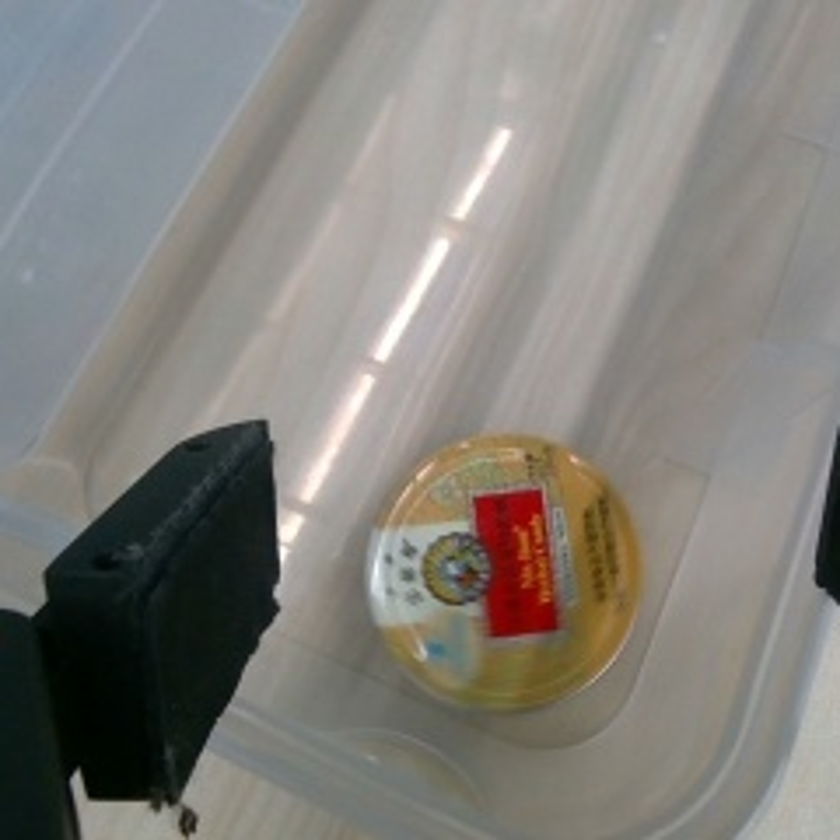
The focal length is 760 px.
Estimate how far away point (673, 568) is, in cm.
22.0
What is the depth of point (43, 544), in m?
0.229
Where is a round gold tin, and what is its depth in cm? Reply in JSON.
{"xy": [505, 572], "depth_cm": 19.5}
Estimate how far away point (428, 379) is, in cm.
23.8
